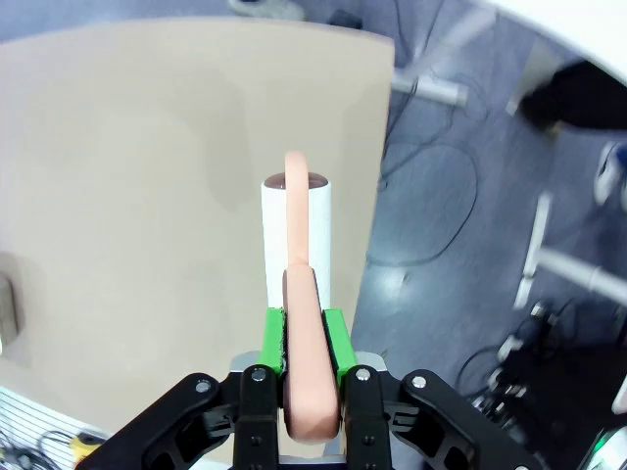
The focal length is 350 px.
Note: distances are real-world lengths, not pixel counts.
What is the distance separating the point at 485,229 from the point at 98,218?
139.5 cm

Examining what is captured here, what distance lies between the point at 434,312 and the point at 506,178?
2.131 feet

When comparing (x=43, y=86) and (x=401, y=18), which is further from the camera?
(x=401, y=18)

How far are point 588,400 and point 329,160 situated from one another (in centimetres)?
113.7

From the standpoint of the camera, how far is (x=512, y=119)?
129.5 centimetres

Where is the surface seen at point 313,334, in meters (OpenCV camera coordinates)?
(-0.001, 0.035, 0.129)

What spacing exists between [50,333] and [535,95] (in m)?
1.716

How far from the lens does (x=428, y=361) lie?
1.467 m

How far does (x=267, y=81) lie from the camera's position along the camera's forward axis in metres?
0.374

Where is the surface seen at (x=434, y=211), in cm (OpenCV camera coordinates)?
(47.4, -11.3, 135.4)

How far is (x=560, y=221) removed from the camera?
4.544 ft

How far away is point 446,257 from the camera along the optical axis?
4.557 ft

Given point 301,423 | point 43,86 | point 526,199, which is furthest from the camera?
point 526,199

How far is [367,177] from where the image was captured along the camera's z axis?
1.307 ft

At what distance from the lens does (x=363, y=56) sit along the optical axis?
37.6 centimetres

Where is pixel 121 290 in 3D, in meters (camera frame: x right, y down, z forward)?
(-0.250, 0.064, 0.410)

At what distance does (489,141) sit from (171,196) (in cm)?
132.5

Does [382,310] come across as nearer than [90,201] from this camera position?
No

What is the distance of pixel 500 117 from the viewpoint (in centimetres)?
129.1

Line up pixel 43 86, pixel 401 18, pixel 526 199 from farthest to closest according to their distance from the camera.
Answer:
pixel 526 199 > pixel 401 18 > pixel 43 86

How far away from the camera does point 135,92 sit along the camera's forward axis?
1.207 ft

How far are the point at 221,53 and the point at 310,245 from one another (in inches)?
11.87
